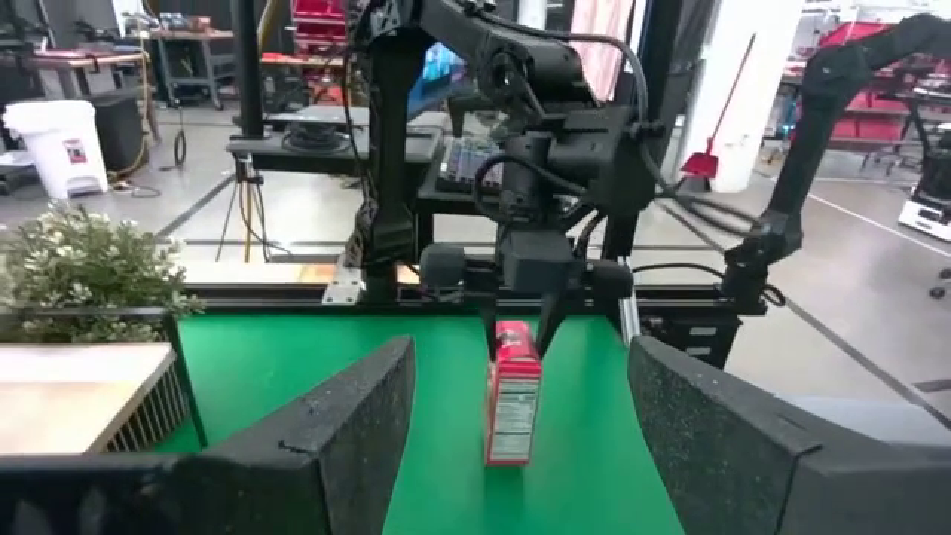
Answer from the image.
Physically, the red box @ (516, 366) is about 14.6 centimetres in length.
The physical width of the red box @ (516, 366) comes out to 4.6 centimetres.
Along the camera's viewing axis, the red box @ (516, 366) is 42.7 centimetres out.
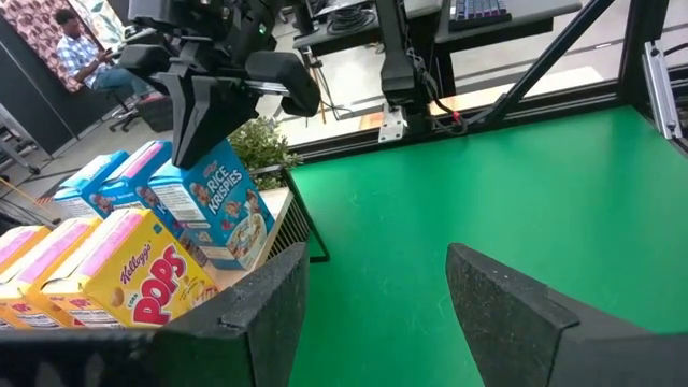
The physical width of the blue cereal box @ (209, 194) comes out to 7.6 centimetres.
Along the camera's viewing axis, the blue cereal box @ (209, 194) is 30.4 centimetres out.
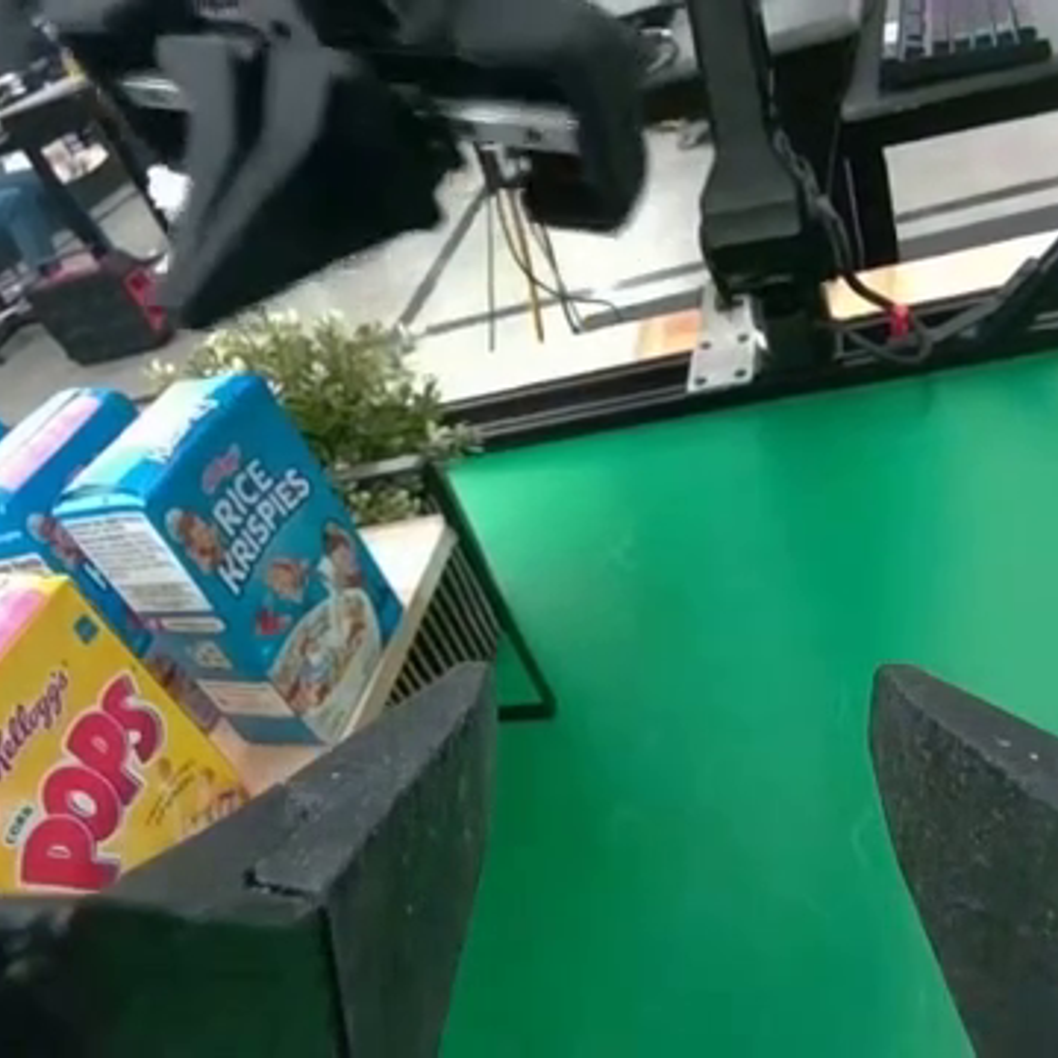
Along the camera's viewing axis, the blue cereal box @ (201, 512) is 29.7 centimetres out.
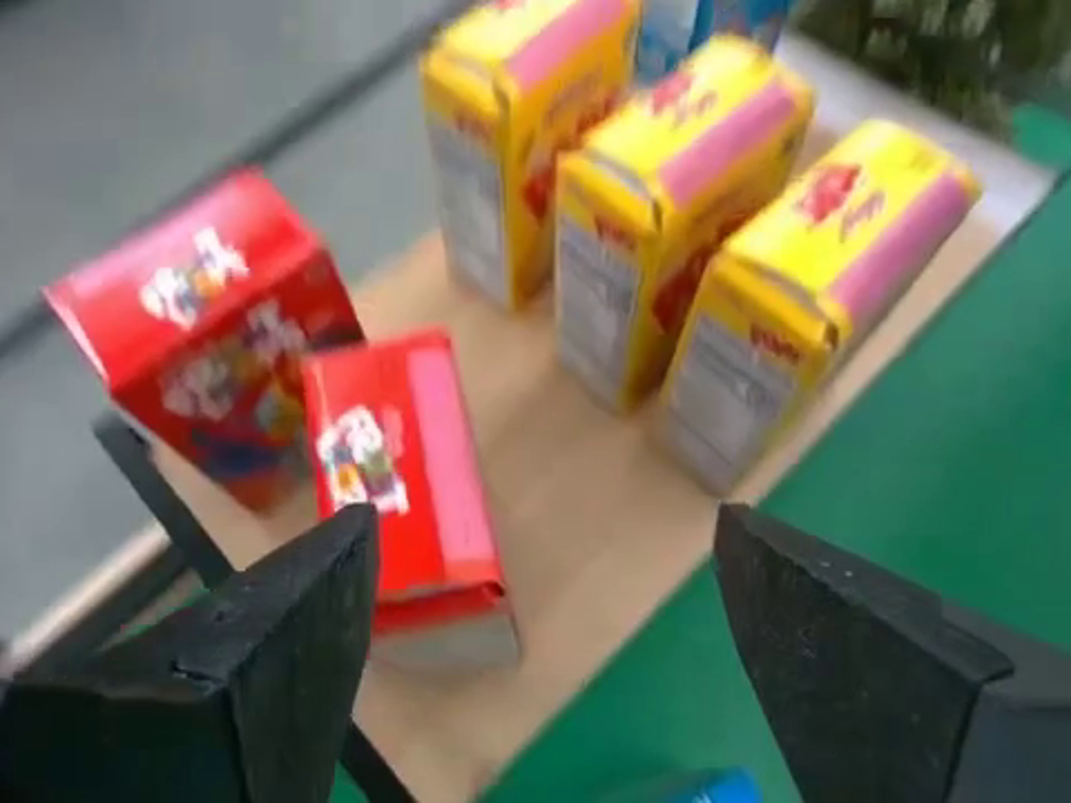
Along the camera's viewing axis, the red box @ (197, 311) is 19.7 centimetres out.
